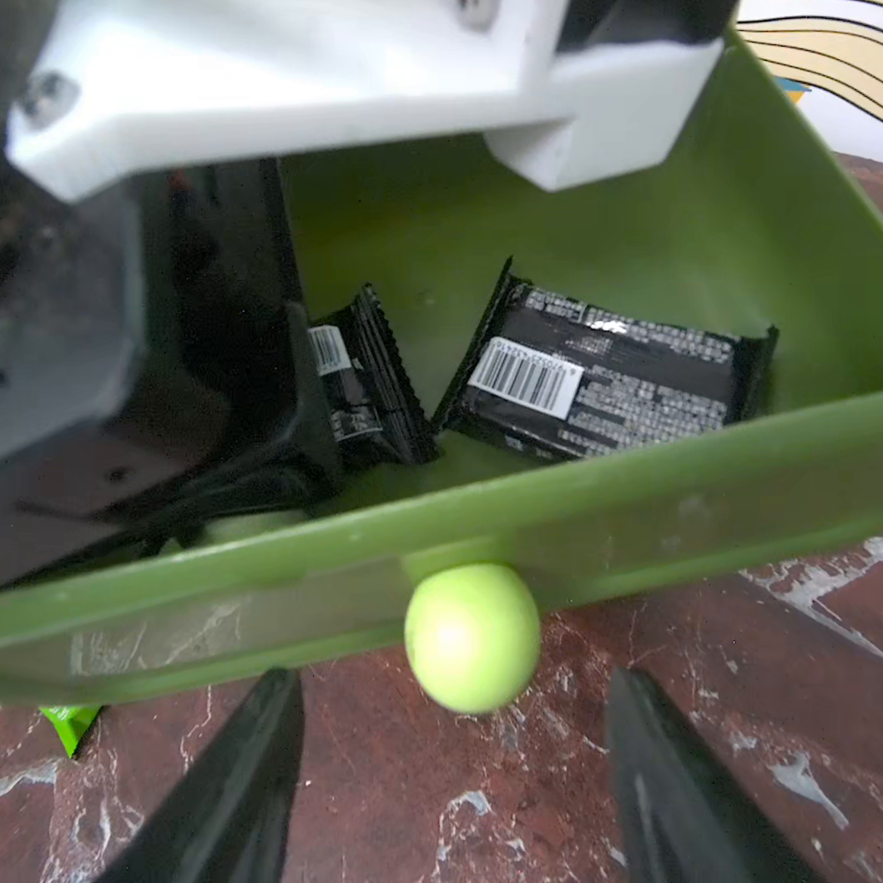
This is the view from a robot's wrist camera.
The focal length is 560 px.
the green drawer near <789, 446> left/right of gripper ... Right.
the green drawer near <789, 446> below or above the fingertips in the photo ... Above.
